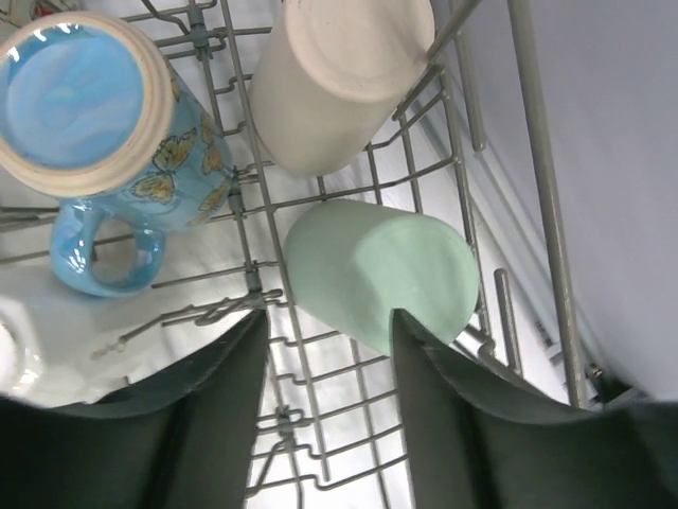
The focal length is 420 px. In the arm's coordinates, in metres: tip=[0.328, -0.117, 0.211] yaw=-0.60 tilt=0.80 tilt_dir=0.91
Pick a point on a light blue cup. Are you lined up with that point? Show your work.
Light blue cup: pixel (107, 133)
Where the gripper would land if lowered vertically: (321, 288)
Offset right in the picture ≈ -0.097 m
Offset up in the picture ≈ 0.072 m
Picture right, in the arm's axes = (cos(yaw), sin(yaw)) = (cos(-0.60), sin(-0.60)) = (0.825, -0.565)
Picture up, in the arm's axes = (-sin(yaw), cos(yaw)) = (0.565, 0.825)
Move = offset right · picture right + offset up · picture up = -0.097 · (0.825, -0.565) + 0.072 · (0.565, 0.825) = (-0.039, 0.114) m
Target = tip + move = (0.328, -0.117) + (-0.039, 0.114) = (0.289, -0.003) m
Length of the move = √((-0.039)² + 0.114²) = 0.120 m
Lined up (within 0.02 m)? 0.120 ≥ 0.02, so no
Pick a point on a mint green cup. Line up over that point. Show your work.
Mint green cup: pixel (363, 260)
Where the gripper would land if lowered vertically: (321, 288)
Offset right in the picture ≈ 0.017 m
Offset up in the picture ≈ 0.018 m
Picture right, in the arm's axes = (cos(yaw), sin(yaw)) = (cos(-0.60), sin(-0.60)) = (0.825, -0.565)
Picture up, in the arm's axes = (-sin(yaw), cos(yaw)) = (0.565, 0.825)
Move = offset right · picture right + offset up · picture up = 0.017 · (0.825, -0.565) + 0.018 · (0.565, 0.825) = (0.024, 0.005) m
Target = tip + move = (0.328, -0.117) + (0.024, 0.005) = (0.352, -0.112) m
Length of the move = √(0.024² + 0.005²) = 0.025 m
Lined up before the move (within 0.02 m)? 0.025 ≥ 0.02, so no
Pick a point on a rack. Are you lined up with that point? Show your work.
Rack: pixel (292, 429)
Where the gripper would land if lowered vertically: (321, 288)
Offset right in the picture ≈ -0.018 m
Offset up in the picture ≈ -0.137 m
Picture right, in the arm's axes = (cos(yaw), sin(yaw)) = (cos(-0.60), sin(-0.60)) = (0.825, -0.565)
Picture up, in the arm's axes = (-sin(yaw), cos(yaw)) = (0.565, 0.825)
Move = offset right · picture right + offset up · picture up = -0.018 · (0.825, -0.565) + (-0.137) · (0.565, 0.825) = (-0.092, -0.103) m
Target = tip + move = (0.328, -0.117) + (-0.092, -0.103) = (0.236, -0.220) m
Length of the move = √((-0.092)² + (-0.103)²) = 0.138 m
Lined up (within 0.02 m)? 0.138 ≥ 0.02, so no
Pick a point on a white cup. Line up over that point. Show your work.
White cup: pixel (340, 63)
Where the gripper would land if lowered vertically: (321, 288)
Offset right in the picture ≈ 0.005 m
Offset up in the picture ≈ 0.098 m
Picture right, in the arm's axes = (cos(yaw), sin(yaw)) = (cos(-0.60), sin(-0.60)) = (0.825, -0.565)
Picture up, in the arm's axes = (-sin(yaw), cos(yaw)) = (0.565, 0.825)
Move = offset right · picture right + offset up · picture up = 0.005 · (0.825, -0.565) + 0.098 · (0.565, 0.825) = (0.059, 0.078) m
Target = tip + move = (0.328, -0.117) + (0.059, 0.078) = (0.387, -0.039) m
Length of the move = √(0.059² + 0.078²) = 0.098 m
Lined up before the move (within 0.02 m)? 0.098 ≥ 0.02, so no
